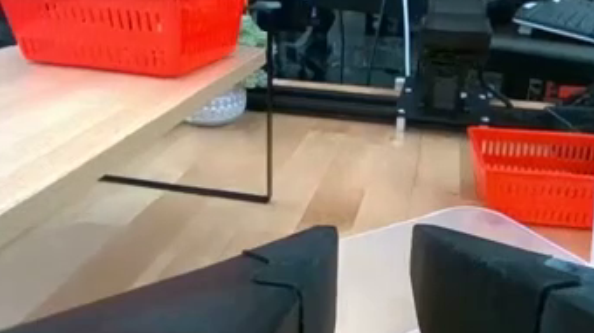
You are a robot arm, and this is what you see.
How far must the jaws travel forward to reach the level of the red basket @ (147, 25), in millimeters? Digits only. 284
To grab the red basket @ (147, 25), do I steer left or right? left
